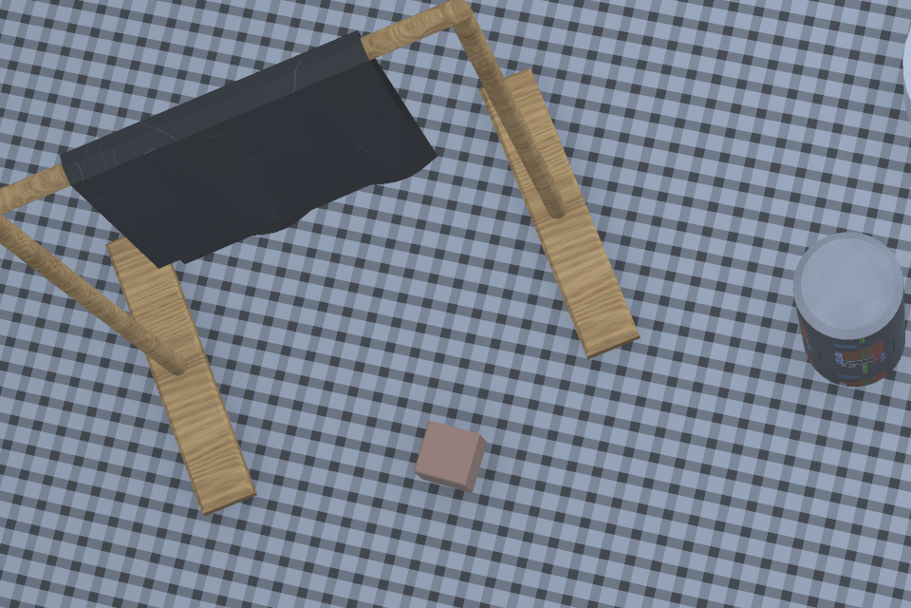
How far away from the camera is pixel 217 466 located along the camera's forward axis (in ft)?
5.186

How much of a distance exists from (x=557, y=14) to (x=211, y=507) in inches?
12.87

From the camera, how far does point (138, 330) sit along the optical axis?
1.496 metres

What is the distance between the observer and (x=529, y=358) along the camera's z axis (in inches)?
62.18

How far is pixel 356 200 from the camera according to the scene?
5.290 ft

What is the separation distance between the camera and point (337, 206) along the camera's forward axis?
5.293 feet

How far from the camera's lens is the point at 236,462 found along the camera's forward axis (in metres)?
1.580

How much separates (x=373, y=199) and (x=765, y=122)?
0.216 meters

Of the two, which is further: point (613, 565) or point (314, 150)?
point (613, 565)

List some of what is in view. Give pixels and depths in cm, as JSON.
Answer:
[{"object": "can", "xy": [850, 308], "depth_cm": 142.3}]

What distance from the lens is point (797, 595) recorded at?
1.531 meters

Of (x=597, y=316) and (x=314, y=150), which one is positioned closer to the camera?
(x=314, y=150)

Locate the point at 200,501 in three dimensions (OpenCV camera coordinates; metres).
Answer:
(-0.136, 0.105, 1.578)

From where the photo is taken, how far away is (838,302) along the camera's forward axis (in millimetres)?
1424

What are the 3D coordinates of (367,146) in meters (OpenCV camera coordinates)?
(-0.040, -0.071, 1.333)

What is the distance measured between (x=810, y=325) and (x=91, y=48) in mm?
464

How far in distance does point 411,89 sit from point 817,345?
0.951 ft
